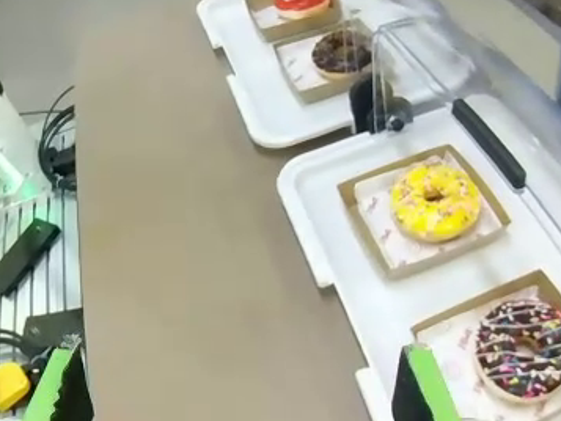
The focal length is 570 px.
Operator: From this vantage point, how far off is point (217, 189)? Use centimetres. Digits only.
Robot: 70.1
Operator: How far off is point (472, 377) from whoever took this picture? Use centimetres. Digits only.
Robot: 47.8
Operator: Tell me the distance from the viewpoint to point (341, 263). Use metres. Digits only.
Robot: 0.585
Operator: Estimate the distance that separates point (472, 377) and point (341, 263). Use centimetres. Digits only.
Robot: 18.1
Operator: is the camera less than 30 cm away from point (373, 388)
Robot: No
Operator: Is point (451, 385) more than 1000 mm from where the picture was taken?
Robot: No
